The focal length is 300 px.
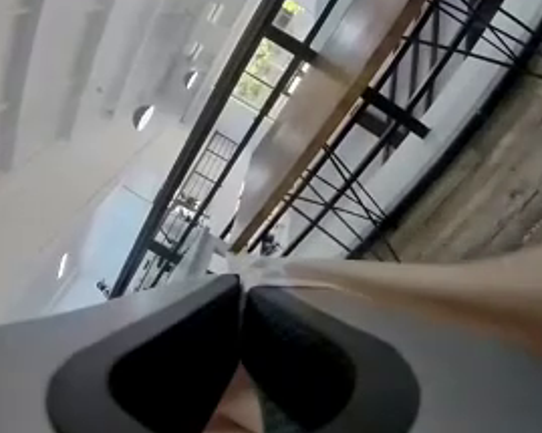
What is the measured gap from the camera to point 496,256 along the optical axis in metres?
0.951

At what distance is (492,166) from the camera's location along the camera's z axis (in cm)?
107.3

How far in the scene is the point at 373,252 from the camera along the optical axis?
1.563 m

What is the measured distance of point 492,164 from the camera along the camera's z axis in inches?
42.31

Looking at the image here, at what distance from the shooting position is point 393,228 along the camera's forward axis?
1.491 metres

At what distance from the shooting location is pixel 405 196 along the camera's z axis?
141.1 cm

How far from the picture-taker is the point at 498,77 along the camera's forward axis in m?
1.044
